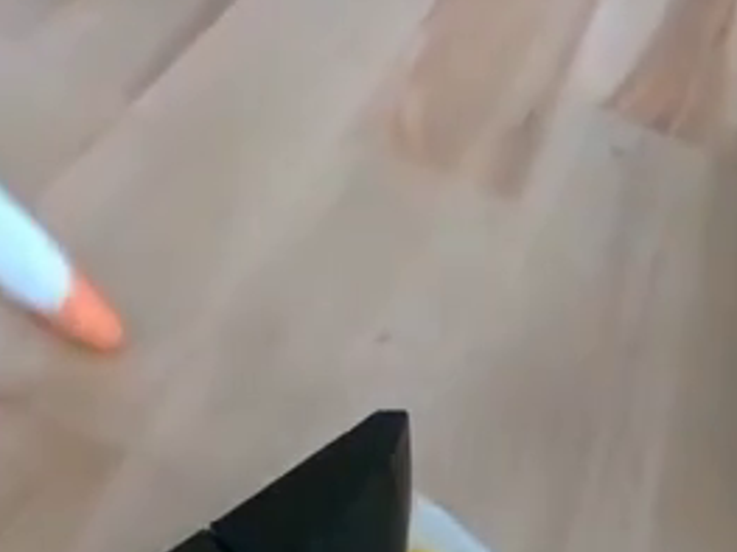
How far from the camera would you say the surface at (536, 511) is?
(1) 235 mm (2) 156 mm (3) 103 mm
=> 2
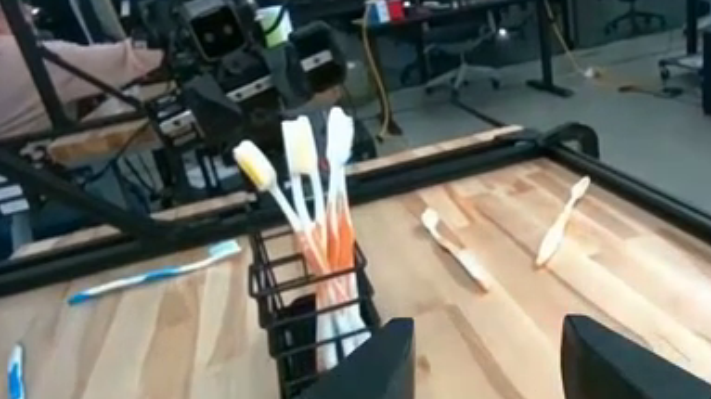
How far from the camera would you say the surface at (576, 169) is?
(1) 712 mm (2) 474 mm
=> 1
